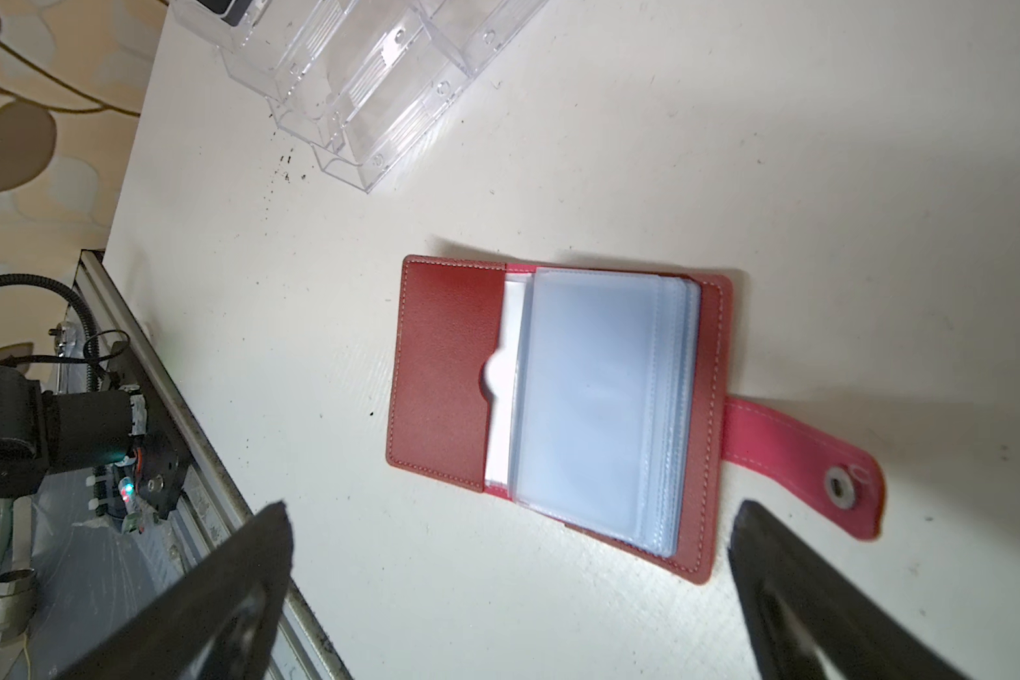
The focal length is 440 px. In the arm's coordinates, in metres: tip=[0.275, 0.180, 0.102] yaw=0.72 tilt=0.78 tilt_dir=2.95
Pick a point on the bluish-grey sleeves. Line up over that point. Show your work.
Bluish-grey sleeves: pixel (600, 400)
Going straight down, the gripper lands at: (625, 452)
Offset right in the picture ~ -0.009 m
Offset up in the picture ~ 0.019 m
Picture right, in the arm's axes = (cos(yaw), sin(yaw)) = (cos(0.72), sin(0.72)) = (0.752, 0.659)
Picture up, in the arm's axes = (-sin(yaw), cos(yaw)) = (-0.659, 0.752)
Move = offset right * picture right + offset up * picture up = -0.009 * (0.752, 0.659) + 0.019 * (-0.659, 0.752) = (-0.019, 0.008) m
New position = tip + move = (0.275, 0.180) + (-0.019, 0.008) = (0.256, 0.188) m
Length of the move = sqrt((-0.019)**2 + 0.008**2) = 0.021 m
Lined up before moving (within 0.02 m)? 0.021 >= 0.02, so no
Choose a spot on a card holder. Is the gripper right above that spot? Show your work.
Card holder: pixel (444, 374)
Going straight down, the gripper lands at: (625, 452)
Offset right in the picture ~ -0.085 m
Offset up in the picture ~ 0.025 m
Picture right, in the arm's axes = (cos(yaw), sin(yaw)) = (cos(0.72), sin(0.72)) = (0.752, 0.659)
Picture up, in the arm's axes = (-sin(yaw), cos(yaw)) = (-0.659, 0.752)
Move = offset right * picture right + offset up * picture up = -0.085 * (0.752, 0.659) + 0.025 * (-0.659, 0.752) = (-0.080, -0.037) m
New position = tip + move = (0.275, 0.180) + (-0.080, -0.037) = (0.195, 0.143) m
Length of the move = sqrt((-0.080)**2 + (-0.037)**2) = 0.088 m
Lined up (within 0.02 m)? 0.088 >= 0.02, so no
